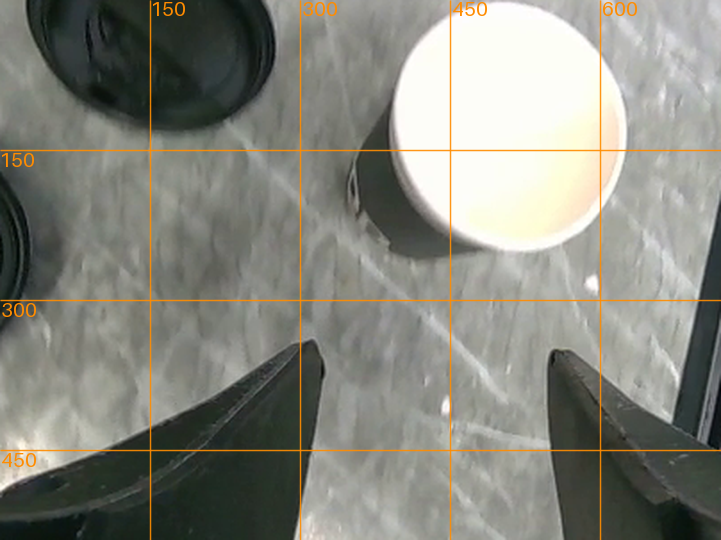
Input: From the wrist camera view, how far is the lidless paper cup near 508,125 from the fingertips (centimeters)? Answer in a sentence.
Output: The Euclidean distance from the gripper fingertips to the lidless paper cup near 508,125 is 12.6 centimetres.
